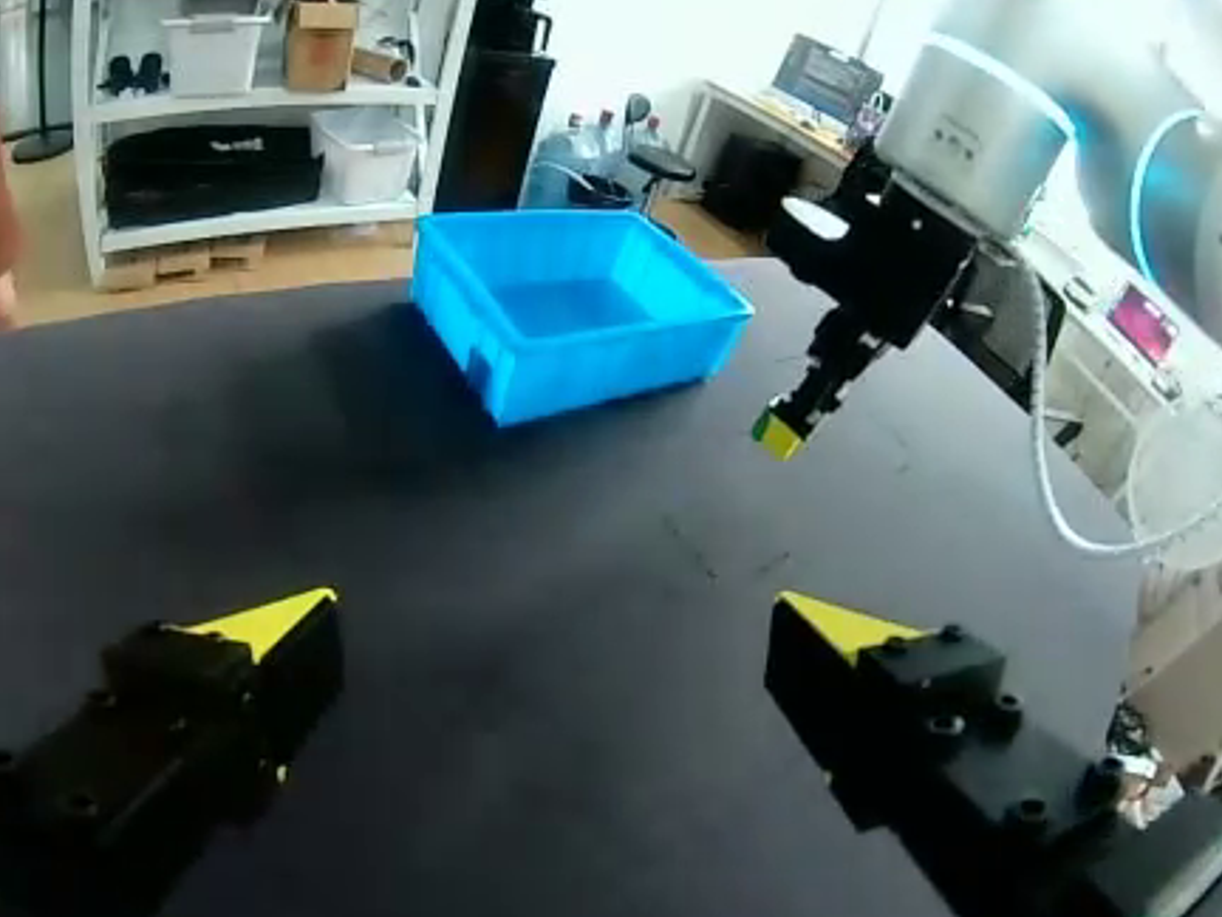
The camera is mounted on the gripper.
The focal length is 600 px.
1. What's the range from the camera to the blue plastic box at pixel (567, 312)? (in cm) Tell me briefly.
Roughly 50.8 centimeters.
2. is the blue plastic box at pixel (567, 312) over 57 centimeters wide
no
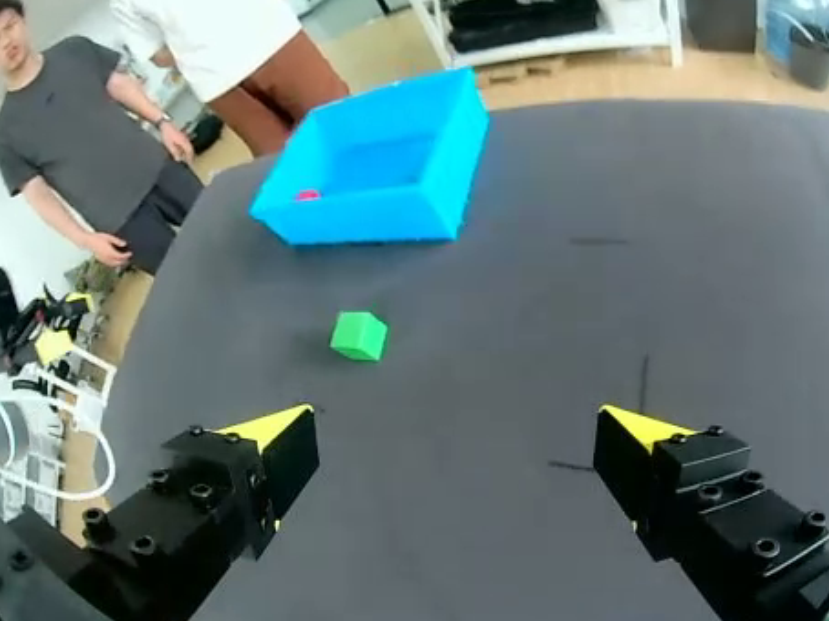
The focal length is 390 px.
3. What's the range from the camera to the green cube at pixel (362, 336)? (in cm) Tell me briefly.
Roughly 28.4 centimeters.
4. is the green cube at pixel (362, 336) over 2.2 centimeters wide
yes
